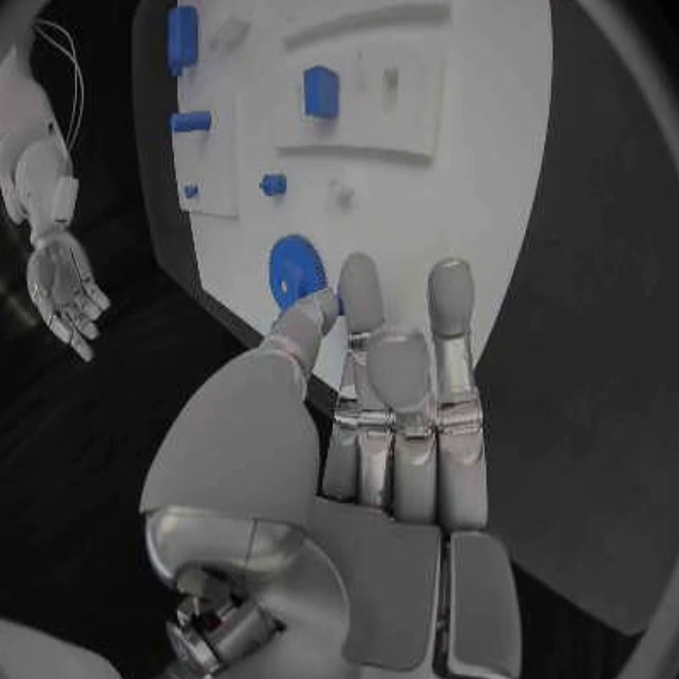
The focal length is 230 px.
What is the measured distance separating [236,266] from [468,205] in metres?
0.231

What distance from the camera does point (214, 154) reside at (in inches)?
7.13

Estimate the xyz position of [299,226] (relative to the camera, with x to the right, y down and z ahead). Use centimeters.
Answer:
(-3.0, -7.1, 17.2)

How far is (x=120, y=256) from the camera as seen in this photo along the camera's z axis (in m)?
0.755

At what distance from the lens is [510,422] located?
5.09 inches

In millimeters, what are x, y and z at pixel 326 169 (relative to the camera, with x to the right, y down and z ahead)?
(-7, -91, 141)

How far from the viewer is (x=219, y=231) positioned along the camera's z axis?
241 millimetres

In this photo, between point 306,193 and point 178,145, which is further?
point 178,145

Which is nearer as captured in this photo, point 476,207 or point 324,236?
point 476,207

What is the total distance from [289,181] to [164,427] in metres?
0.692

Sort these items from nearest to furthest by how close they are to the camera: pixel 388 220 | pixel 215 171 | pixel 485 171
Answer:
pixel 485 171
pixel 388 220
pixel 215 171

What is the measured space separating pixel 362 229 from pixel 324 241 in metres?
0.032

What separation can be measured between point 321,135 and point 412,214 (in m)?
0.069

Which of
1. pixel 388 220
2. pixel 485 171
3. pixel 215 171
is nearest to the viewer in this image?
pixel 485 171

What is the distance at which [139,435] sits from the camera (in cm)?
50.6

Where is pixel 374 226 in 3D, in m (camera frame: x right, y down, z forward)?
(0.022, -0.057, 0.138)

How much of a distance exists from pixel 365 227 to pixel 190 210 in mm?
242

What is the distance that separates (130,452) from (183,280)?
1.547 feet

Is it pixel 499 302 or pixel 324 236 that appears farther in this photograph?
pixel 324 236

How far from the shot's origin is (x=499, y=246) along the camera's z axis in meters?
0.103

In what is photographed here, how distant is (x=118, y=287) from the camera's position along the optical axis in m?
0.795

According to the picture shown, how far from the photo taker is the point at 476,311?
12.0cm

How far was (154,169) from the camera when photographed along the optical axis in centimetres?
32.4
